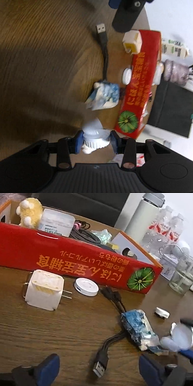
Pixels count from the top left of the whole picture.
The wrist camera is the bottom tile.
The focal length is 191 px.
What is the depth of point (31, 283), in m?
0.21
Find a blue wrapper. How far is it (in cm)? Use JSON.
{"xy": [138, 329], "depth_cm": 24.9}
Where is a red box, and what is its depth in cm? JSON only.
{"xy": [61, 254], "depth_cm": 28.2}
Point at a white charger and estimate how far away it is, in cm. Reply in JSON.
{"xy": [44, 290], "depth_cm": 21.8}
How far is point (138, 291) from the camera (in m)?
0.39
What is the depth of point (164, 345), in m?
0.25
